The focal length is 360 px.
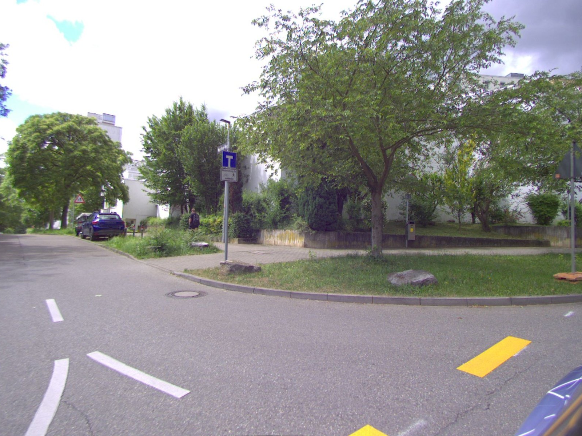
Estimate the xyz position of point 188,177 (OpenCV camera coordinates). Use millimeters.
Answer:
(-8003, -3042, 27808)

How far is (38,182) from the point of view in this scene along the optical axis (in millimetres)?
30687

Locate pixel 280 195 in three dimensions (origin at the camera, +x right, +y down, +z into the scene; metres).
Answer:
(-0.60, -1.18, 19.38)

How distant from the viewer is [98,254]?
12963mm

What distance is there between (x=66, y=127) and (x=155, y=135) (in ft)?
32.0

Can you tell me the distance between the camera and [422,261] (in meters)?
10.7

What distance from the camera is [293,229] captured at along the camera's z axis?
55.9ft

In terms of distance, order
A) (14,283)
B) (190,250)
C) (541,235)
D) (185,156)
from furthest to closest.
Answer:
1. (185,156)
2. (541,235)
3. (190,250)
4. (14,283)

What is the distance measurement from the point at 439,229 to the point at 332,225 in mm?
6729

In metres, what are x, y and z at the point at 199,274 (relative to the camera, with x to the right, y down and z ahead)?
(-2.19, 1.29, 8.50)

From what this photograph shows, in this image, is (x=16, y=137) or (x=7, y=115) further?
(x=16, y=137)

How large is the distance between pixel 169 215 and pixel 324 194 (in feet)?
72.9

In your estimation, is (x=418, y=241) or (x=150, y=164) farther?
(x=150, y=164)

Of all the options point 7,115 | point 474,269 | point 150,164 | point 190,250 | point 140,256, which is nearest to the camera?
point 474,269

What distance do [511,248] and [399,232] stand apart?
15.1ft

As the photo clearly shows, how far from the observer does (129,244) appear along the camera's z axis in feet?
44.6

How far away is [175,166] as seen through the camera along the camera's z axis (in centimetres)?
2648

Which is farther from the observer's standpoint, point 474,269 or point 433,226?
point 433,226

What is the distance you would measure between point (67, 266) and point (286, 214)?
38.5 ft

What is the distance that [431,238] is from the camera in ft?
56.3

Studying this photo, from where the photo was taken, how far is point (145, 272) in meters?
9.11

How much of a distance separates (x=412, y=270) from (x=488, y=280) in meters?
1.69

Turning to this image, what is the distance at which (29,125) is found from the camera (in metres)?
30.4
